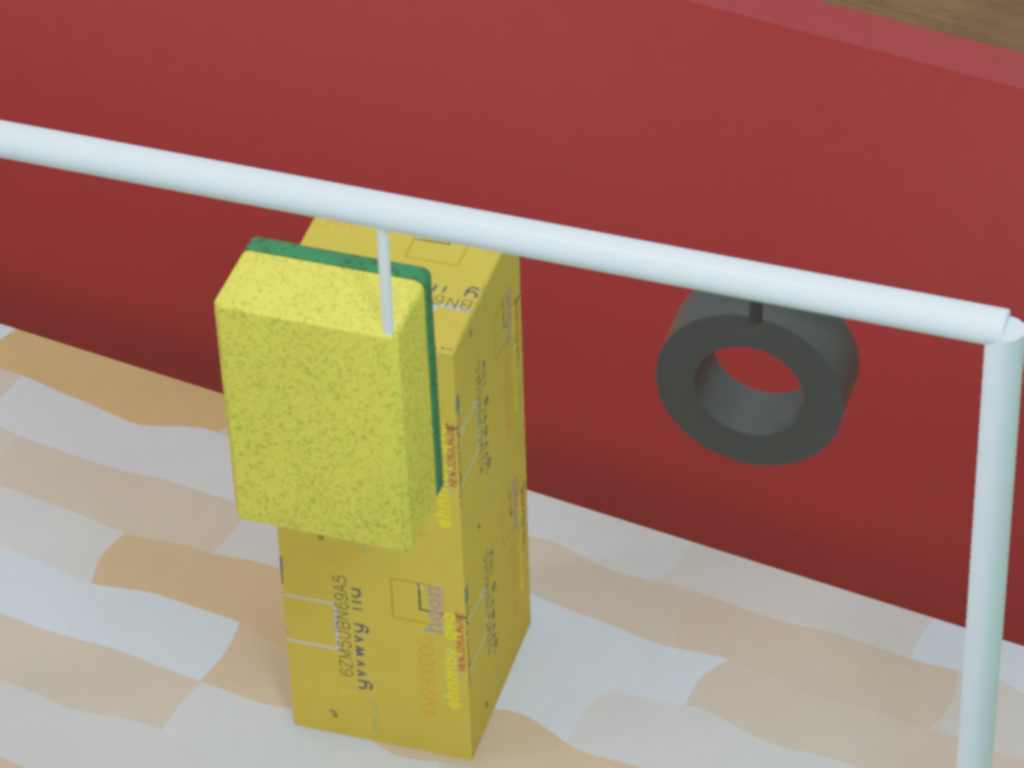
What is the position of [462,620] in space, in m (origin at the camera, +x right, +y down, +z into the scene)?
(-0.017, 0.081, 1.366)

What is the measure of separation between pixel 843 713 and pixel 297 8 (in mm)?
356

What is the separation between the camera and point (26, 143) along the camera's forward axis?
1.145m

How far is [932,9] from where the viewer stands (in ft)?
9.760

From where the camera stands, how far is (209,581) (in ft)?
4.873

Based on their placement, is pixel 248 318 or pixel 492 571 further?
pixel 492 571

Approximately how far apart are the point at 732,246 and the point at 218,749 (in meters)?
0.282

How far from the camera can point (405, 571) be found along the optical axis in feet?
4.457

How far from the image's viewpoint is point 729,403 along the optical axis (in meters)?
1.138

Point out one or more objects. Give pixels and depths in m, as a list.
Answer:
- sponge (330, 394): 1.172 m

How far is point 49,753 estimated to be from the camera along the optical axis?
55.89 inches

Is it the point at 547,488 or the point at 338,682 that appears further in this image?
the point at 547,488

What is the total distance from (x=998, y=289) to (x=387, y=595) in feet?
0.881

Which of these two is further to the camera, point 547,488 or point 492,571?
point 547,488

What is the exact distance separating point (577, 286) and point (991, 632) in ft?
1.497

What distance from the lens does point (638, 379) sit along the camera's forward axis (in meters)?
1.588

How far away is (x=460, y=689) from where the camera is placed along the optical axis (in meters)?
1.388

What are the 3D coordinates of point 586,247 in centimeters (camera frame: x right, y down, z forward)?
(2.1, -3.8, 110.1)
